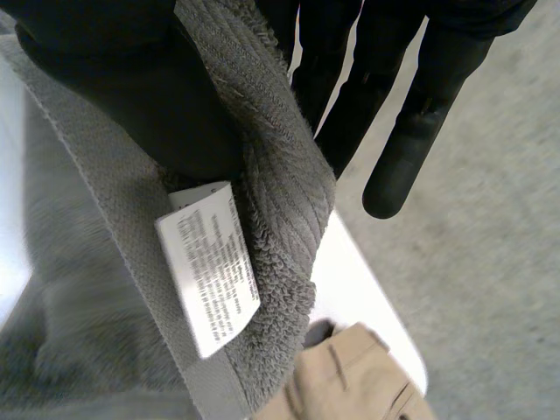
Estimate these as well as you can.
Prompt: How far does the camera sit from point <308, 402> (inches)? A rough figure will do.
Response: Somewhere near 13 inches.

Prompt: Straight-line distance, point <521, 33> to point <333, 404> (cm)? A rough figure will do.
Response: About 61 centimeters.

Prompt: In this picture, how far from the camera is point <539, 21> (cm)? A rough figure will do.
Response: Roughly 52 centimeters.

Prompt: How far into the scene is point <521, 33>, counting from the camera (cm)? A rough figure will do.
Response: The depth is 54 centimeters.

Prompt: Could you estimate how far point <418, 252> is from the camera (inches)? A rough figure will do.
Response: Estimated at 27 inches.

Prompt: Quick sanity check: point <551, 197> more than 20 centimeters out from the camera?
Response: yes

